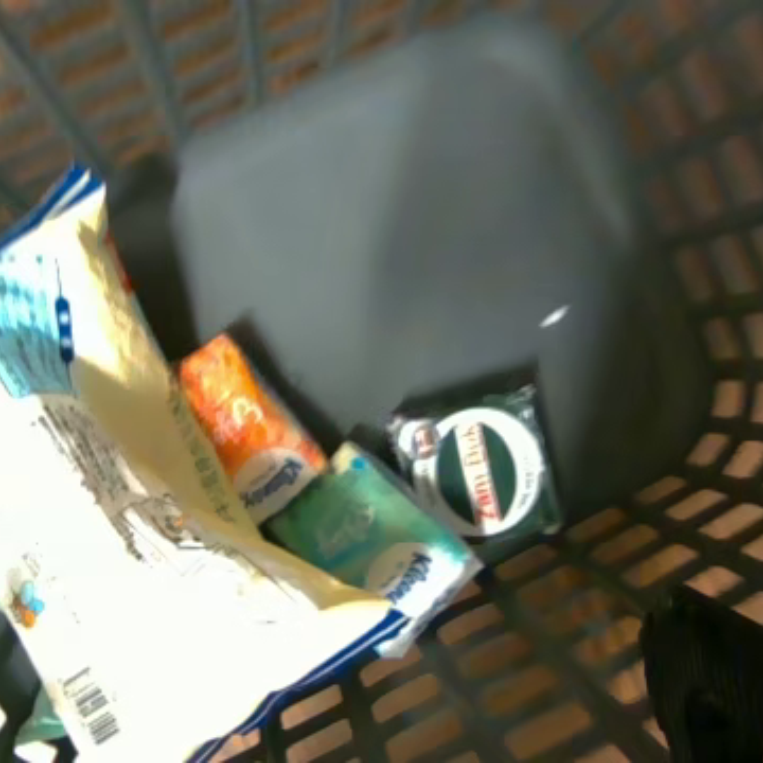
Distance from the jaw tips to the package at (181, 622) along the approach axis?
0.093 m.
The distance from the gripper fingertips to the snack bag at (270, 454) is what?
0.192 m from the fingertips.
Give the lateral move that would center the gripper on the package at (181, 622).
0.039 m left, roughly.
